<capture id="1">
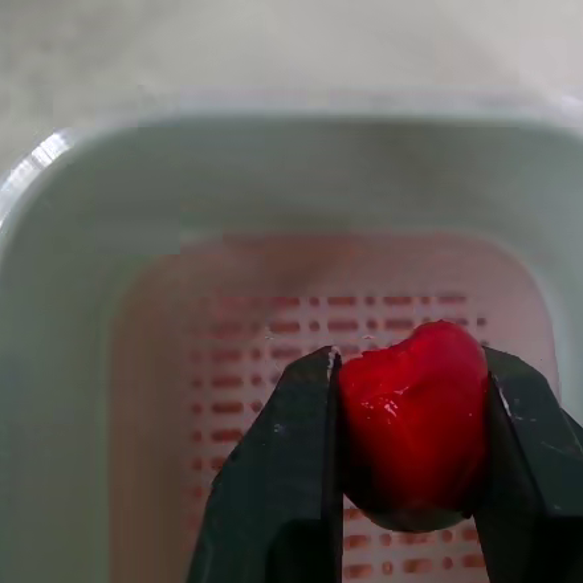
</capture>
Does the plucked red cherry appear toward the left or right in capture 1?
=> right
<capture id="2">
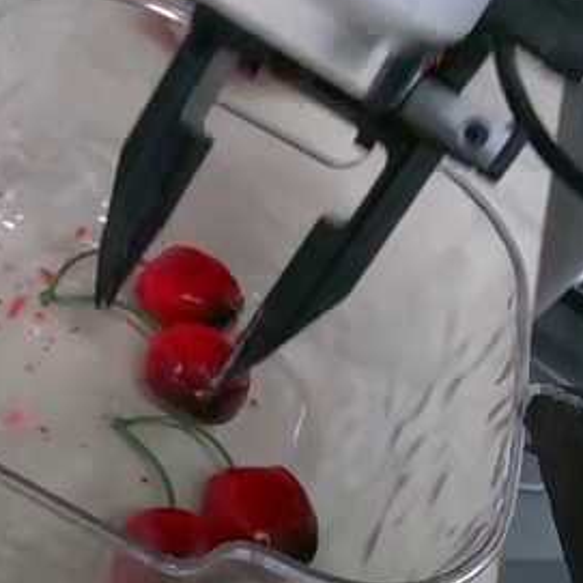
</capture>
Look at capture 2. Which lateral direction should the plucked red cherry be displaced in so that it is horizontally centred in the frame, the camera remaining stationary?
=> right
